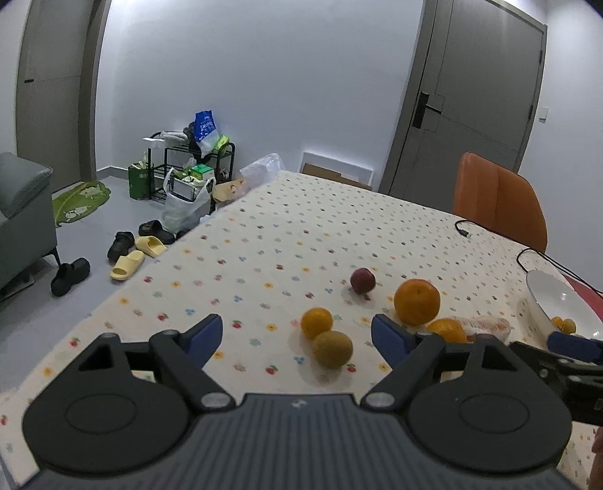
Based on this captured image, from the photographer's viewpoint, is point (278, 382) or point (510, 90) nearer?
point (278, 382)

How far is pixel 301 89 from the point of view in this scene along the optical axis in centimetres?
152.3

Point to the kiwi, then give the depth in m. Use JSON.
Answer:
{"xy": [332, 349], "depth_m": 0.176}

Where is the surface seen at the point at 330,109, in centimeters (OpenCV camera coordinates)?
(18.8, -86.5, 154.5)

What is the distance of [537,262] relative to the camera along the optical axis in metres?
0.46

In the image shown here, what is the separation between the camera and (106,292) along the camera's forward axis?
1088 millimetres

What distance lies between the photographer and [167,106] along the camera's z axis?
5.726ft

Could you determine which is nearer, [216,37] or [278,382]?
[278,382]

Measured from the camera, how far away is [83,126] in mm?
1707

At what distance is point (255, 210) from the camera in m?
0.37

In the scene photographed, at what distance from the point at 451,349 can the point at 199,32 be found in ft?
7.25

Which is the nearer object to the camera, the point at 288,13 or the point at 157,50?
the point at 288,13

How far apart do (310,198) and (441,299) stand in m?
0.26

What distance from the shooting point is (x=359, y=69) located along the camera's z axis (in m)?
1.39

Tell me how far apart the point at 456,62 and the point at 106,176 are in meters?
2.96

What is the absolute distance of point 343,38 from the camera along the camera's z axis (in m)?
1.31

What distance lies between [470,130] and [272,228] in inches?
65.19

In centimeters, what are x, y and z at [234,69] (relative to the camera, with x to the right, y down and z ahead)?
(-42.6, -120.2, 153.3)
